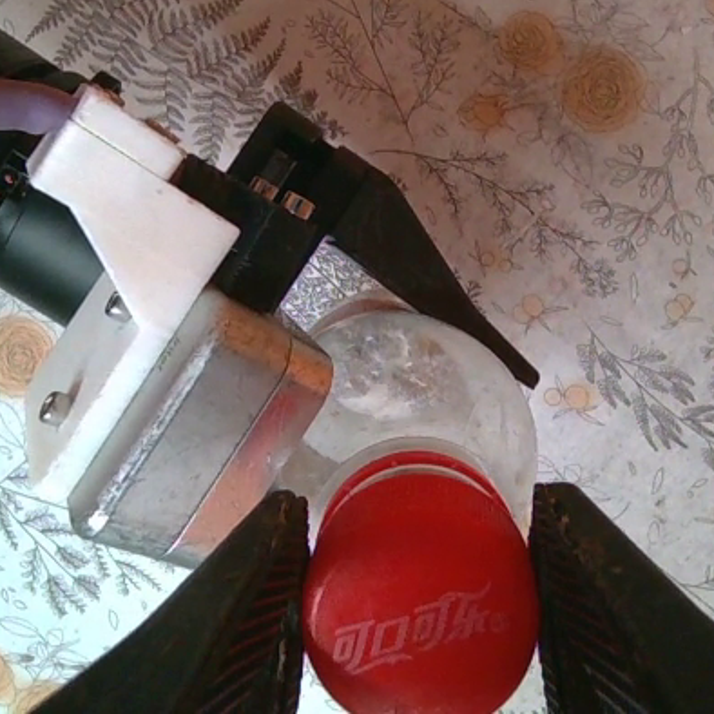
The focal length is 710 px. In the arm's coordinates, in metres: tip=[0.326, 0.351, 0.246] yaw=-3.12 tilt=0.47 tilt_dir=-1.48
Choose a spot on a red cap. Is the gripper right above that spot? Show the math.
Red cap: at (419, 606)
Going straight down, the gripper lands at: (421, 521)
Offset right in the picture ~ 0.000 m
Offset up in the picture ~ -0.006 m
Picture right, in the arm's axes = (cos(yaw), sin(yaw)) = (cos(-3.12), sin(-3.12)) = (-1.000, -0.022)
Picture up, in the arm's axes = (-sin(yaw), cos(yaw)) = (0.022, -1.000)
Move = offset right * picture right + offset up * picture up = 0.000 * (-1.000, -0.022) + (-0.006) * (0.022, -1.000) = (0.000, 0.006) m
Goal = tip + move = (0.326, 0.351) + (0.000, 0.006) = (0.326, 0.357) m
Distance to move = sqrt(0.000**2 + 0.006**2) = 0.006 m
Lined up (within 0.02 m)? 0.006 < 0.02, so yes
